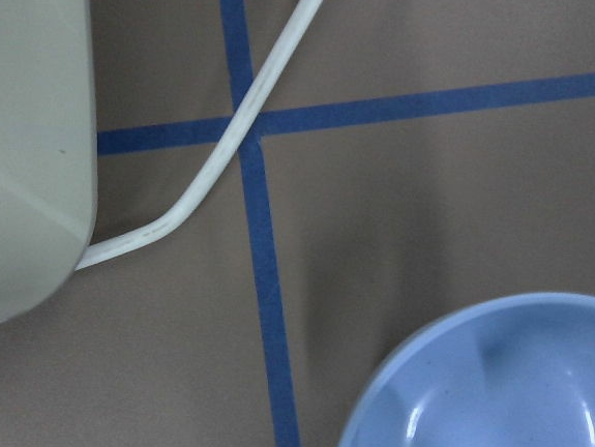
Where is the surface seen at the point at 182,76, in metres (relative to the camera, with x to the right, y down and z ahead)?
(-0.048, -0.061, 0.203)

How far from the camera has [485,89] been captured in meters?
0.204

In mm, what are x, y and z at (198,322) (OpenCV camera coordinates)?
(-41, 41, 199)

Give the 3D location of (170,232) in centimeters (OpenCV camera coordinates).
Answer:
(-5.1, 0.4, 19.4)

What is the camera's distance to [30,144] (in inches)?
5.97

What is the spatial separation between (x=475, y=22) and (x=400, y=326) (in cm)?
13.3

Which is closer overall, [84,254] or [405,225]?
[84,254]

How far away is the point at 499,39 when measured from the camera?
0.205m

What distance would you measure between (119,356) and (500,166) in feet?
0.584

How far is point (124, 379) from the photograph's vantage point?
0.649ft

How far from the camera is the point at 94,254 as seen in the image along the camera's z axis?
0.625 feet

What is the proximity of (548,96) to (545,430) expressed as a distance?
0.458 feet

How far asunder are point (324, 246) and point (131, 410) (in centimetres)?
10.4

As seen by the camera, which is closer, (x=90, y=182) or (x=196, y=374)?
(x=90, y=182)

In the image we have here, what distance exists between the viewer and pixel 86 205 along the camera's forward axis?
0.174 metres

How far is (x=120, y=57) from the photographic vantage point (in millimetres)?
203

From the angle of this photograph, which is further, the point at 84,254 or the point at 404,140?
the point at 404,140

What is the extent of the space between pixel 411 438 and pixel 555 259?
0.096m

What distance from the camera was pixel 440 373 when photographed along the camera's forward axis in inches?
7.36

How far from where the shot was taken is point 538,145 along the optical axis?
20.3 centimetres
